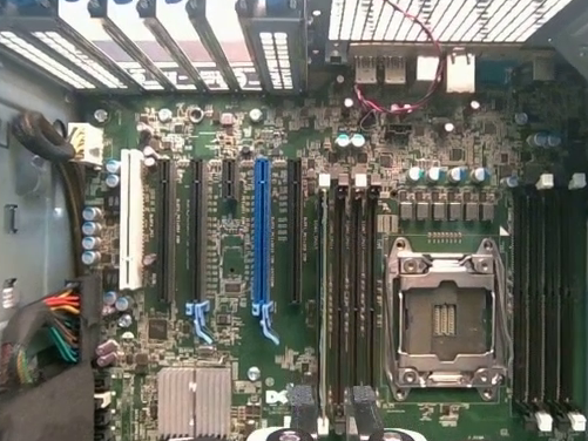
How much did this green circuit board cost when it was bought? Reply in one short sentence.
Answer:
I can't tell the price of the board from this photo.
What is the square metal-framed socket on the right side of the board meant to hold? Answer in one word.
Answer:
Processor
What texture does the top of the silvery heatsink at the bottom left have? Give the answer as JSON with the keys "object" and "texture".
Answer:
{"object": "heatsink", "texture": "ridged"}
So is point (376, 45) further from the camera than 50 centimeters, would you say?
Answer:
No.
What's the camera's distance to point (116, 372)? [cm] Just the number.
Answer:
30.0
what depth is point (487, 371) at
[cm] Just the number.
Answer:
28.5
